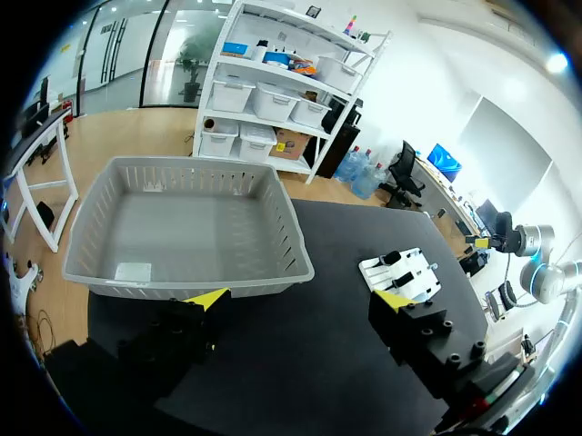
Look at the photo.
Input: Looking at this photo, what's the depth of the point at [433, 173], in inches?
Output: The point at [433, 173] sits about 87.1 inches away.
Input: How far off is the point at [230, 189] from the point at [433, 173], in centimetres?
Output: That's roughly 283.6 centimetres.
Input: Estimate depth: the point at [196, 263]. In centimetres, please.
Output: I'd estimate 26.1 centimetres.
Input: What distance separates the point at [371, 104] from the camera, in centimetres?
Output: Its depth is about 186.9 centimetres.
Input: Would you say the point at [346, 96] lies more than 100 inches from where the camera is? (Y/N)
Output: N
